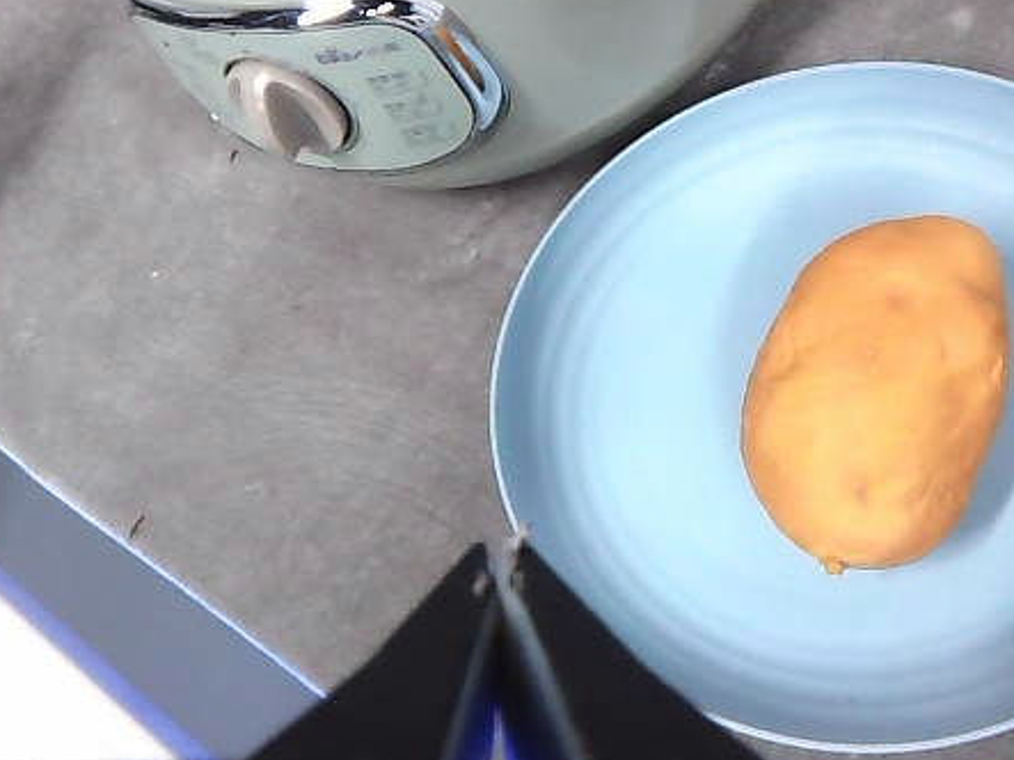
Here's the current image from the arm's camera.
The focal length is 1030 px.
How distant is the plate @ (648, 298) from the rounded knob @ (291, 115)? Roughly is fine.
0.13 meters

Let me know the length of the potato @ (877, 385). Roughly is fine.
0.09 meters

